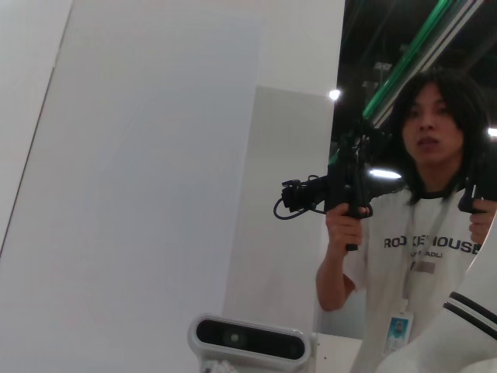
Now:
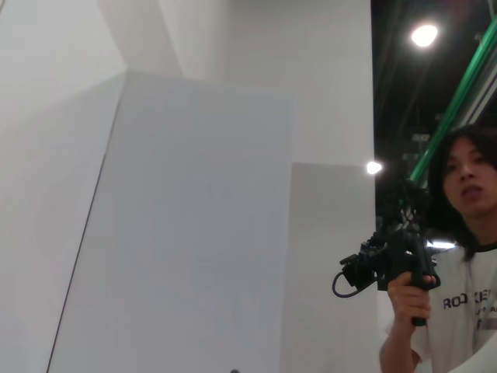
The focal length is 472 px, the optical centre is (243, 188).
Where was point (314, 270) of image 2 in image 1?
[265, 195]
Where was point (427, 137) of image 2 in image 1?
[389, 66]
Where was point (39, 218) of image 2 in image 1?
out of view
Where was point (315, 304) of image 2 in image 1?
[263, 228]
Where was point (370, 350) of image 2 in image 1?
[309, 274]
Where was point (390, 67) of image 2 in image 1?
out of view
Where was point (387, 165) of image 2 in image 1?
[346, 91]
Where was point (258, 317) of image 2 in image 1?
[208, 249]
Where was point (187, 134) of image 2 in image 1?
[146, 53]
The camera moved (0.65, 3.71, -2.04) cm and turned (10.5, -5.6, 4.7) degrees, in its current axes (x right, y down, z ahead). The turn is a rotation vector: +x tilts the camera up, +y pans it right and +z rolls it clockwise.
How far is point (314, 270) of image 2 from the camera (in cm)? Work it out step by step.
Match in image 1: (265, 195)
Lens distortion: small
With the camera's turn undone = (265, 195) rotated by (-10.5, 5.6, -4.7) degrees = (317, 279)
Shift in y = 279 - 270 = 9 px, too small to triangulate
Depth: about 185.5 cm
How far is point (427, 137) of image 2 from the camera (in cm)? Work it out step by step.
Match in image 1: (389, 66)
Lens distortion: small
With the camera's turn undone = (389, 66) rotated by (-10.5, 5.6, -4.7) degrees = (428, 139)
Shift in y = 139 - 137 = 2 px, too small to triangulate
Depth: about 439.8 cm
